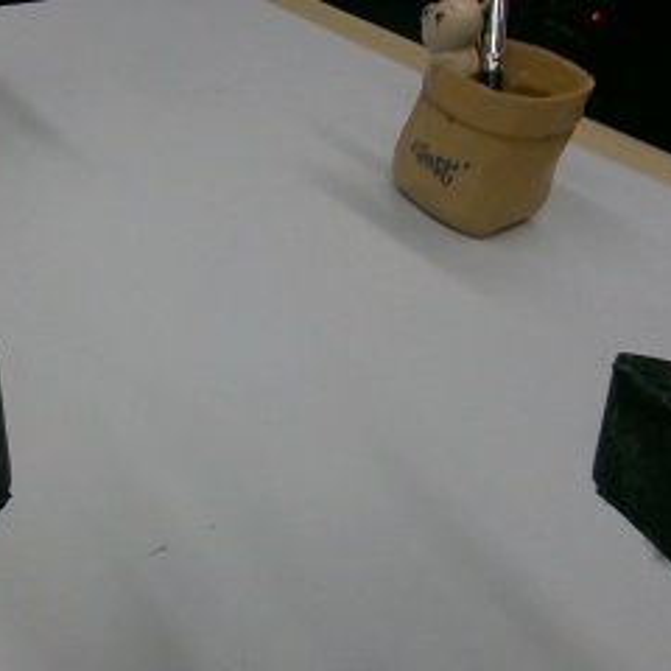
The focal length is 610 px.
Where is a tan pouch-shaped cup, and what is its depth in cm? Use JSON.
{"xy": [485, 135], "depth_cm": 28.7}
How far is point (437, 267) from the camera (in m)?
0.301
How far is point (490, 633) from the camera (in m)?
0.175
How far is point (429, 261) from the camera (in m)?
0.304
